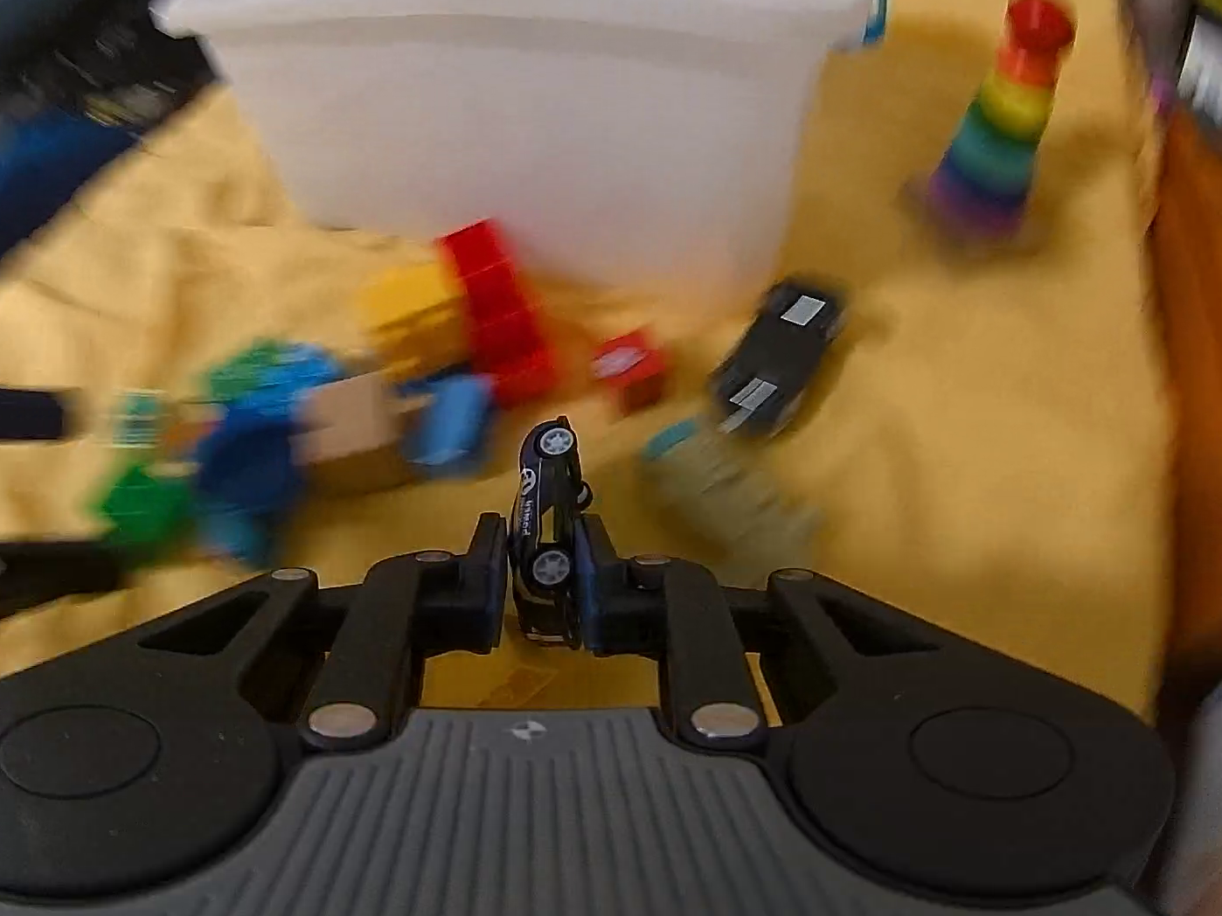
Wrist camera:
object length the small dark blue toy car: 2 inches
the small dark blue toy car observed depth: 5 inches
